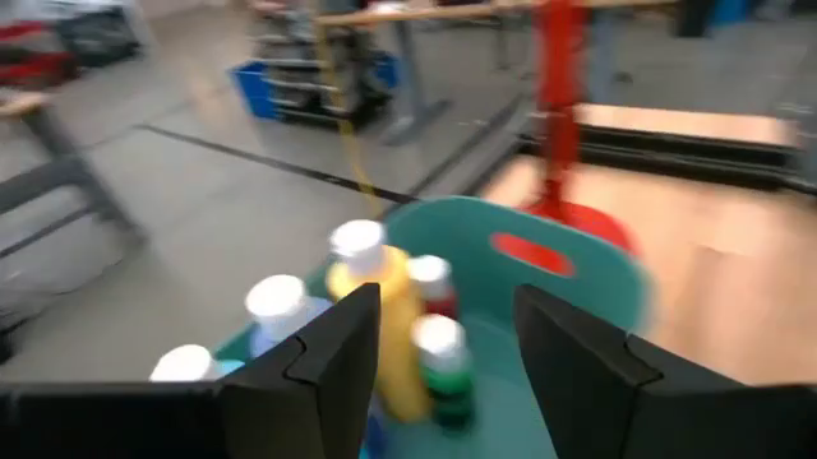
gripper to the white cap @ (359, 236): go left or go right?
To reach the white cap @ (359, 236), the hand has to go left.
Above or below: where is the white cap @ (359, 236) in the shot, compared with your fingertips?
In the shot, the white cap @ (359, 236) is above the fingertips.
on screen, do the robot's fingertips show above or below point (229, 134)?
In the image, the robot's fingertips are below point (229, 134).
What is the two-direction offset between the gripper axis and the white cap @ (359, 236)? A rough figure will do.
To center the white cap @ (359, 236) on the tool axis, the gripper moves 4 cm to the left and 3 cm down.
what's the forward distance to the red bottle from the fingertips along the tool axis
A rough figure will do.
The remaining forward travel before the fingers are even with the red bottle is 17 cm.
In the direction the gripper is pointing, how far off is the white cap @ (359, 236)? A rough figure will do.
The gripper's remaining advance to be level with the white cap @ (359, 236) is 12 cm.
